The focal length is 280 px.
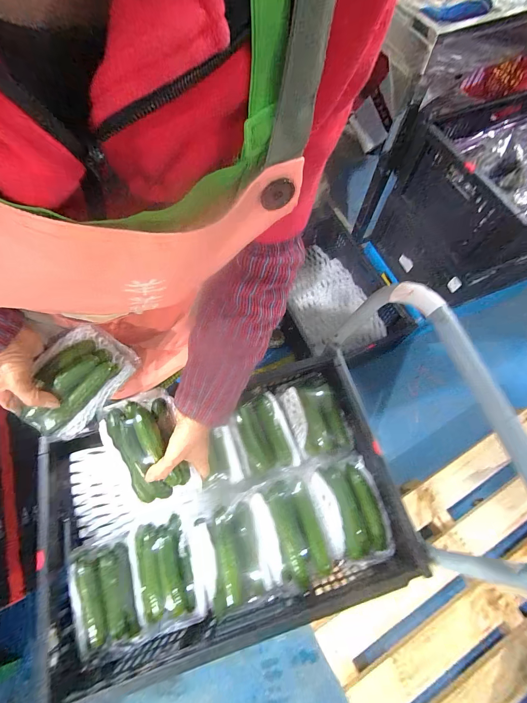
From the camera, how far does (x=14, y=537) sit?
2.518 ft

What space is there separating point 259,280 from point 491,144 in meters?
0.935

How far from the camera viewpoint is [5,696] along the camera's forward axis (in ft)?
2.614

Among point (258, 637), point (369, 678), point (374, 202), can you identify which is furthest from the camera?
point (374, 202)

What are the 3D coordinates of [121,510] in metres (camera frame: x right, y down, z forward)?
(-0.272, 0.304, 0.543)

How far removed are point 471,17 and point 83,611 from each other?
148.4 cm

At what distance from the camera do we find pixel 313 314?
121.4 centimetres

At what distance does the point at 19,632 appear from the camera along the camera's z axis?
2.892ft

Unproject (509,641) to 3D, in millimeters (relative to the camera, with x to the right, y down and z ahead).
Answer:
(704, 828, 809)

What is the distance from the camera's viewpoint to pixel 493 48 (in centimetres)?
70.9

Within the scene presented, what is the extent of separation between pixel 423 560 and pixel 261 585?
0.271 meters

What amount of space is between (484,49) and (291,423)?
1.036 m

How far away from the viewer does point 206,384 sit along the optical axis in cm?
36.7

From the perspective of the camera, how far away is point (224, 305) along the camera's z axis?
0.334 m

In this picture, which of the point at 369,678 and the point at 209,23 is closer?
the point at 209,23

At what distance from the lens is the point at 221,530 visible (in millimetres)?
478

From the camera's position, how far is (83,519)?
522mm

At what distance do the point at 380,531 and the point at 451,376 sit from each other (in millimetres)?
746

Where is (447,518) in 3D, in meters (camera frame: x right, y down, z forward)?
(0.583, 0.530, 0.898)

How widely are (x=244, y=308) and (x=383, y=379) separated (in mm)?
984

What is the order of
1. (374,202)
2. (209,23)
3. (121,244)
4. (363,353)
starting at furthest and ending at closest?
(363,353), (374,202), (121,244), (209,23)

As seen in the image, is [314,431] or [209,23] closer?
[209,23]
